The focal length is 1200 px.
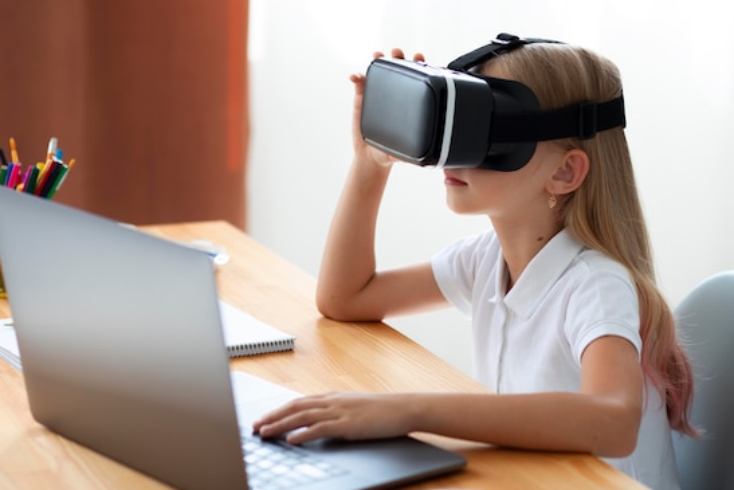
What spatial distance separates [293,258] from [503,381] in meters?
1.80

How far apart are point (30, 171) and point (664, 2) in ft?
5.58

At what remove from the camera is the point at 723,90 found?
2.86 meters

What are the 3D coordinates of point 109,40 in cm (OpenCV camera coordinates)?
(-66, -52, 306)

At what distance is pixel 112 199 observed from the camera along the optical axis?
10.4 feet

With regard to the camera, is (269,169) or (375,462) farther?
(269,169)

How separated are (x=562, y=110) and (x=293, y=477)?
0.56m

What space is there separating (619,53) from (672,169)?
1.02 ft

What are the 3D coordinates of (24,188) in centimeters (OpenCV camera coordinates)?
(-48, -8, 166)

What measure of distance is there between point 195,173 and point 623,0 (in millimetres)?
1176

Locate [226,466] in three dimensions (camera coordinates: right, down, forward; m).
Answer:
(-0.11, 0.18, 0.95)

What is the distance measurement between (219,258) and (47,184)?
31 cm

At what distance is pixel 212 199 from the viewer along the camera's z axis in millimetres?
3198

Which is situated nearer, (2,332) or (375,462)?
(375,462)

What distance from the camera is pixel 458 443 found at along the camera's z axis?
1.15 m

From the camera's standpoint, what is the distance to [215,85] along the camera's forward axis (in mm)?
3136

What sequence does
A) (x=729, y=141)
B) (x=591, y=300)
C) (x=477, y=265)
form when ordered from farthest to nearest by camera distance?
(x=729, y=141)
(x=477, y=265)
(x=591, y=300)

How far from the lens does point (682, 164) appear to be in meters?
2.90

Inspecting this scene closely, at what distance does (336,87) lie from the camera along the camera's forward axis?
10.2 ft

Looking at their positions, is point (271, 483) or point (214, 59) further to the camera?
point (214, 59)

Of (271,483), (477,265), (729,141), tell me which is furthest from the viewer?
(729,141)

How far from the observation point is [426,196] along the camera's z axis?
304cm

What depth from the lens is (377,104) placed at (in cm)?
134
